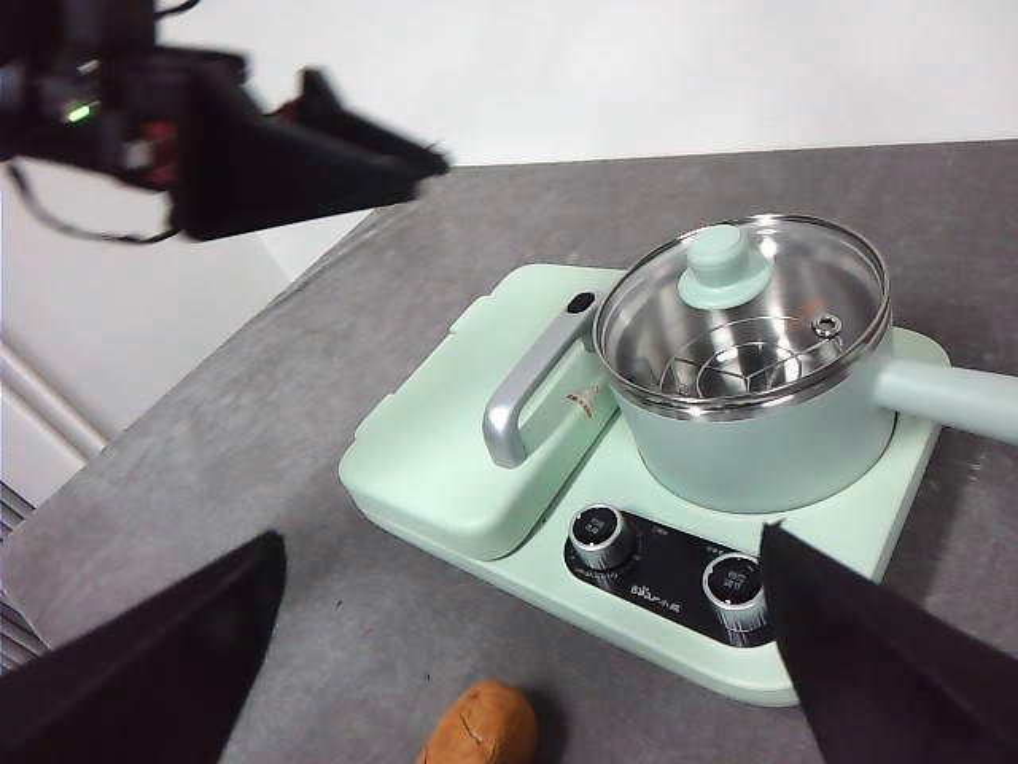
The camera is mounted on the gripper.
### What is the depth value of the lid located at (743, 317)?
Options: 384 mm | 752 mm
384 mm

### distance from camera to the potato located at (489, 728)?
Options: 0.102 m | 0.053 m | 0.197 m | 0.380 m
0.380 m

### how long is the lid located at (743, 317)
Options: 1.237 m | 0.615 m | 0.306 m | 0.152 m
0.152 m

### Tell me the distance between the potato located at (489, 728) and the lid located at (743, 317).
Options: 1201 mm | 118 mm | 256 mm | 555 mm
256 mm

